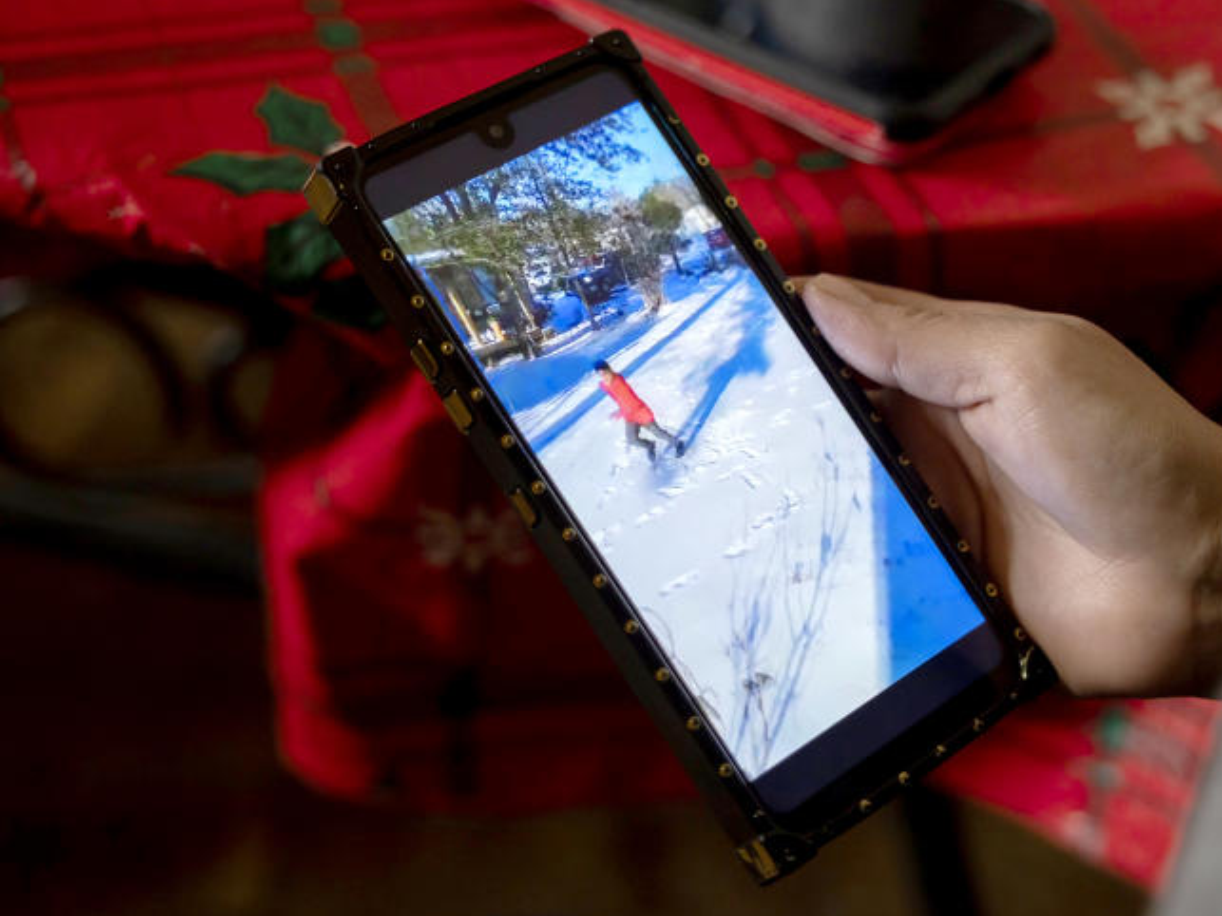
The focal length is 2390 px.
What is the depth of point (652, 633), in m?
0.471
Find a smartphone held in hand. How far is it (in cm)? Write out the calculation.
Position in the image: (683, 443)
Endpoints: (449, 107), (911, 780)
Size in the image = sqrt((911 - 449)**2 + (780 - 107)**2) = 816 px
Physical size ~ 16.4 cm
Depth = focal length * physical size / size in the image = 2390 * 16.4 / 816 = 48.0 cm
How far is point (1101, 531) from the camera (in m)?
0.500
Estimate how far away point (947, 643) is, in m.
0.496
